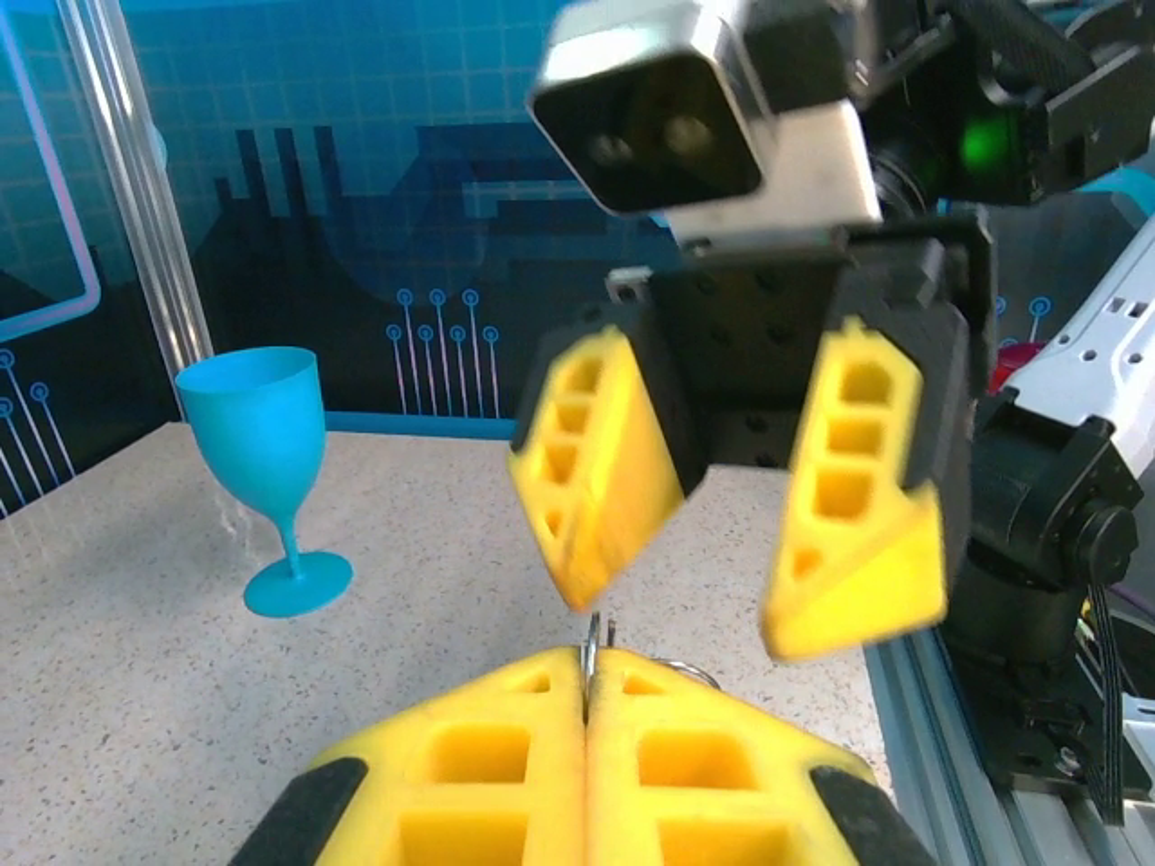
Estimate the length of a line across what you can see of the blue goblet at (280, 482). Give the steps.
True span ≈ 18.1 cm
Opposite edges: (239, 352), (320, 606)
Span in pixels = √((320 − 239)² + (606 − 352)²) = 267 px
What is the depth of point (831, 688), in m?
0.395
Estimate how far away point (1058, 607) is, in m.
0.362
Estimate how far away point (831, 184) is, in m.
0.162
